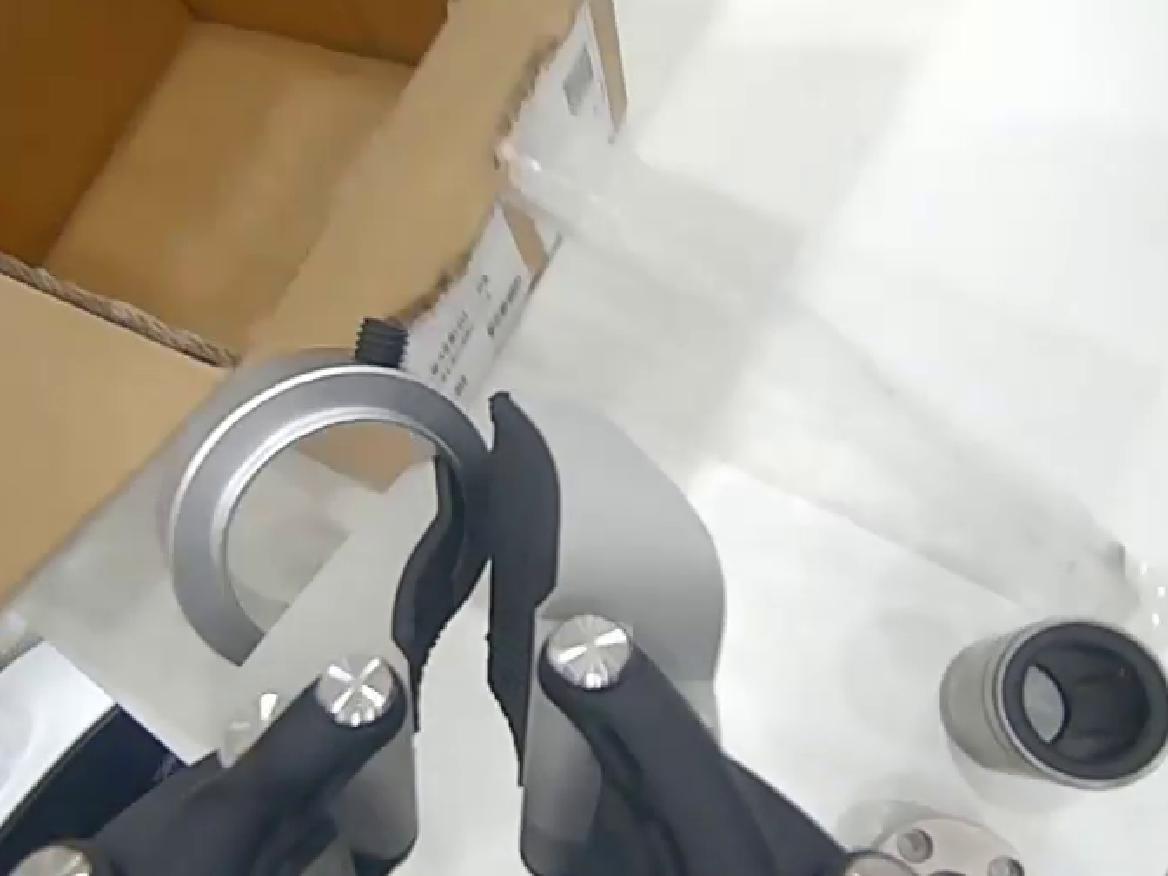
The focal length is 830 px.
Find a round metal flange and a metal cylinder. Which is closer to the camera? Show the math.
Round metal flange: at (278, 404), depth ≈ 12.3 cm
Metal cylinder: at (1066, 697), depth ≈ 29.5 cm
Comparison: 12.3 < 29.5
Answer: round metal flange
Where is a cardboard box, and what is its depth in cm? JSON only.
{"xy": [131, 73], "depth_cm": 48.5}
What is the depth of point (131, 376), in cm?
25.4
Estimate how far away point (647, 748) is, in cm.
7.8
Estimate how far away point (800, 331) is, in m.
0.37
